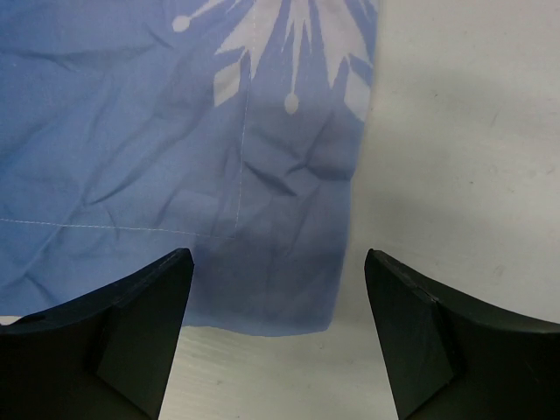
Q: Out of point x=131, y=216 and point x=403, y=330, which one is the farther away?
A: point x=131, y=216
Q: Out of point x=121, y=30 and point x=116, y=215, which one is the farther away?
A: point x=116, y=215
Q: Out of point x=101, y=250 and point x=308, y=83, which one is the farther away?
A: point x=101, y=250
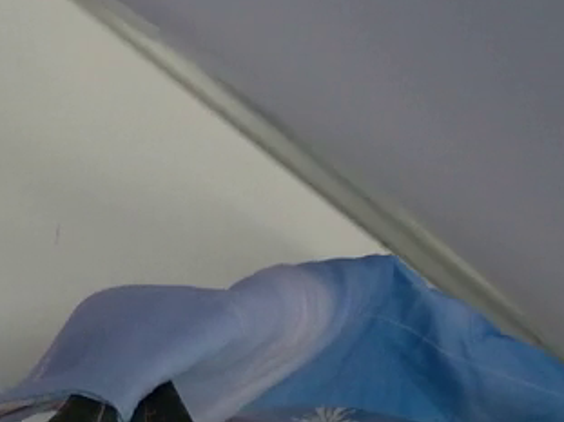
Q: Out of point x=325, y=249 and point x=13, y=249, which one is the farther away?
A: point x=325, y=249
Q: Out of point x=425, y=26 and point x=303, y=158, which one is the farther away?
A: point x=303, y=158
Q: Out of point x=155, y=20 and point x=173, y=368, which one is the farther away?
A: point x=155, y=20
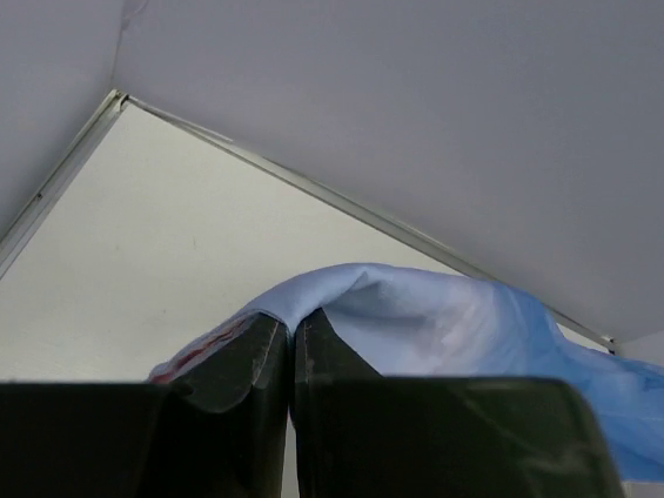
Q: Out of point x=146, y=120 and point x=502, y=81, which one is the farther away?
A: point x=146, y=120
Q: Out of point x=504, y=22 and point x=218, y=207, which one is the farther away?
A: point x=218, y=207
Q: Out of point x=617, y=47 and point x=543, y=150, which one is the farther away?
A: point x=543, y=150
